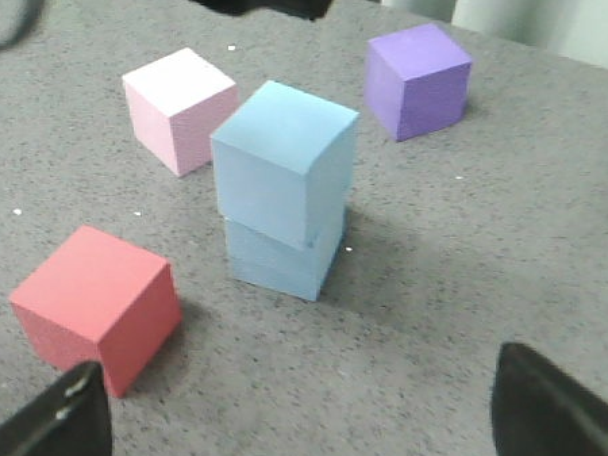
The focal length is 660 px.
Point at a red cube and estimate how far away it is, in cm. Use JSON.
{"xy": [102, 302], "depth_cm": 35.1}
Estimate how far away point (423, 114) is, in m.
0.52
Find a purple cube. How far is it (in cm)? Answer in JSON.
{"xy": [416, 69], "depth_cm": 49.5}
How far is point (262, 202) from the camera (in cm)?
36.5
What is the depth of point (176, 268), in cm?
44.3
